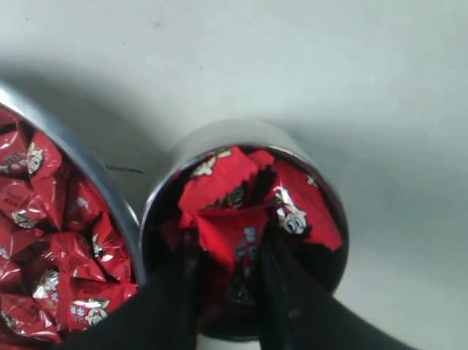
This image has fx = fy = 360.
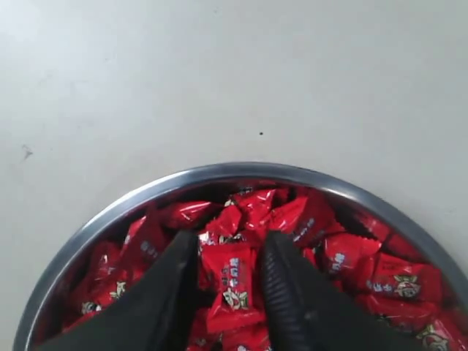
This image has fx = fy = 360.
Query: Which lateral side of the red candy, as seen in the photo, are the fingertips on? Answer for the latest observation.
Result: left
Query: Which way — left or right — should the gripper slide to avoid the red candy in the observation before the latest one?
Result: right
